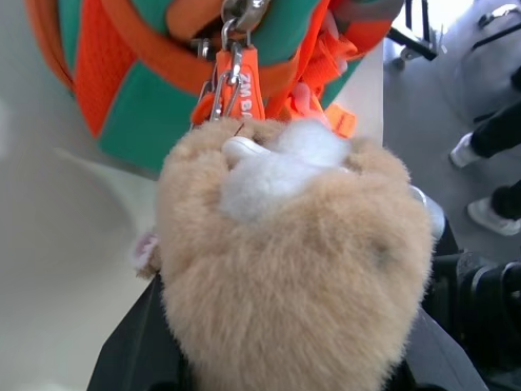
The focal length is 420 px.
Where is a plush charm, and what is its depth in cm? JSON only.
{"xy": [292, 247], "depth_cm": 5.8}
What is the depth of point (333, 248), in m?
0.057
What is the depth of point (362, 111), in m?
0.333
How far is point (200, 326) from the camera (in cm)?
6.1
